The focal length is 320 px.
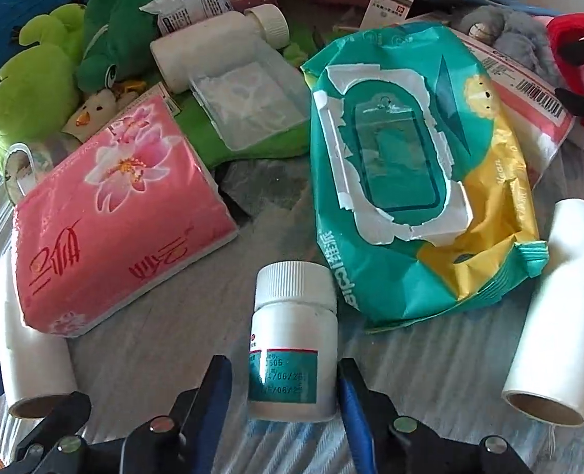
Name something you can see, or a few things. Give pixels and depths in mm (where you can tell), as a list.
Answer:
- small white pill bottle (293, 343): 103 mm
- larger white bottle (210, 48): 196 mm
- clear plastic case (250, 102)

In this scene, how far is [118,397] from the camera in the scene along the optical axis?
0.128 metres

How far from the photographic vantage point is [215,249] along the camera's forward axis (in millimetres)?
155

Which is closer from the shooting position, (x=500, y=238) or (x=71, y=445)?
(x=71, y=445)

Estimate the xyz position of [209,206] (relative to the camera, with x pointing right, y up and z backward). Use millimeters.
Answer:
(-33, 13, -124)

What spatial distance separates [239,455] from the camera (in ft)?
0.362

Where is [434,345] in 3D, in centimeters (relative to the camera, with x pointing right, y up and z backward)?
(6.4, -4.6, -12.4)

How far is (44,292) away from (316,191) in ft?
0.432

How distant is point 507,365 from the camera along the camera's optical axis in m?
0.113

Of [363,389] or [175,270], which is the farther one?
[175,270]

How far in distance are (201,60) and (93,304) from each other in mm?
179

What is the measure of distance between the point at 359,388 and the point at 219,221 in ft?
0.290

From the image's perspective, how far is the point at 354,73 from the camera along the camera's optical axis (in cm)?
13.8

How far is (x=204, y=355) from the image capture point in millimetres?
135

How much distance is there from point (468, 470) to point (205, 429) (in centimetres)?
7.4

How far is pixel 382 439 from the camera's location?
66 millimetres

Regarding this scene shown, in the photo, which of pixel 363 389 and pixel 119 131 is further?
pixel 119 131

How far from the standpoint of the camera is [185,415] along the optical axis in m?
0.077
